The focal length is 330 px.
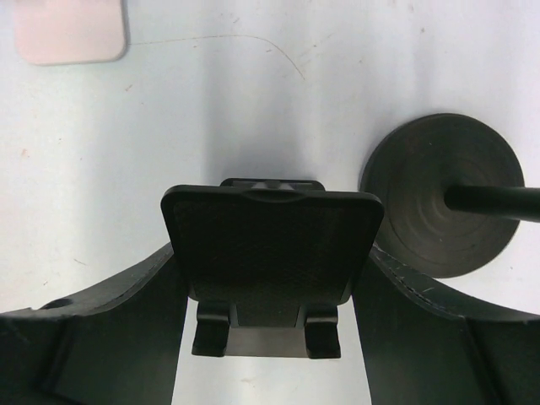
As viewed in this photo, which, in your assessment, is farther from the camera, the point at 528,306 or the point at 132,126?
the point at 528,306

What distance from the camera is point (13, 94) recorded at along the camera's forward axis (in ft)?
0.685

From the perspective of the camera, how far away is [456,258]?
23.1cm

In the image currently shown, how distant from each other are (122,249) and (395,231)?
18.5 cm

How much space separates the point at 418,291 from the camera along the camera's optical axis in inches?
3.27

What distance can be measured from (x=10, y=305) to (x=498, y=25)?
385 millimetres

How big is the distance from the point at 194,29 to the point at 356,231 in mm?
183

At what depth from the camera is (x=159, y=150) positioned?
0.715 feet

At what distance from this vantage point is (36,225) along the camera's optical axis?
21.5cm

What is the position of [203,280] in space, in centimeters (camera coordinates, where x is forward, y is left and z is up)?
(12.3, 2.6, -2.8)

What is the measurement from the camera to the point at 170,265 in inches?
4.39

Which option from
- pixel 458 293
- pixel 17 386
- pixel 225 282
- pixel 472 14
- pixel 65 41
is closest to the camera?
pixel 17 386

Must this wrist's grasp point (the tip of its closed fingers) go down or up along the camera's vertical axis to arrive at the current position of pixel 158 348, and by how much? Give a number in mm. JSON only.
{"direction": "down", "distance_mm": 27}

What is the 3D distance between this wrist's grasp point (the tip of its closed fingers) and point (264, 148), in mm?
92

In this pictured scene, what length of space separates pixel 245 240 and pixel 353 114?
0.154m

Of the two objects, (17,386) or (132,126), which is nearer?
(17,386)

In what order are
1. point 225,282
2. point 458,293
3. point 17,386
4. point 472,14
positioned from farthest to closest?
1. point 472,14
2. point 225,282
3. point 458,293
4. point 17,386

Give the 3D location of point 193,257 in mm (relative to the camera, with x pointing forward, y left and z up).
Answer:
(115, 28, -18)

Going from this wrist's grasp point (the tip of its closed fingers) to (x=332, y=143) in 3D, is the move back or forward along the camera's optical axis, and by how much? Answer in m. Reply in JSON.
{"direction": "forward", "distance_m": 0.077}

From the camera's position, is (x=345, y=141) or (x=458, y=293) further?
(x=345, y=141)

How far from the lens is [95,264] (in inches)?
8.63

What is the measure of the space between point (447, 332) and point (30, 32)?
0.875ft

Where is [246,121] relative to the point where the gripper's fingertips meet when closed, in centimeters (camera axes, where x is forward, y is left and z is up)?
(7.2, 1.7, 7.3)

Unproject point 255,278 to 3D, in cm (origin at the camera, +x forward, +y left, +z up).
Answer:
(12.1, 0.7, -2.7)

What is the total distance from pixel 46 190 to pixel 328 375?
0.232m

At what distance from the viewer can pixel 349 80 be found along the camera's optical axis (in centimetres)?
22.5

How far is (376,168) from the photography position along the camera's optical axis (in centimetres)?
22.2
